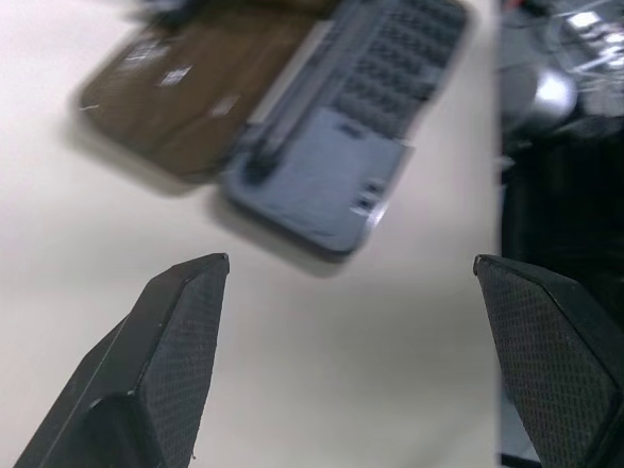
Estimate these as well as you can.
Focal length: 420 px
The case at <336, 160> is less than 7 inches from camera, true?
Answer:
no
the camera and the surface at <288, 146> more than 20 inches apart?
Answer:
no
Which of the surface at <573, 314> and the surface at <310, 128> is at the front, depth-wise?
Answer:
the surface at <573, 314>
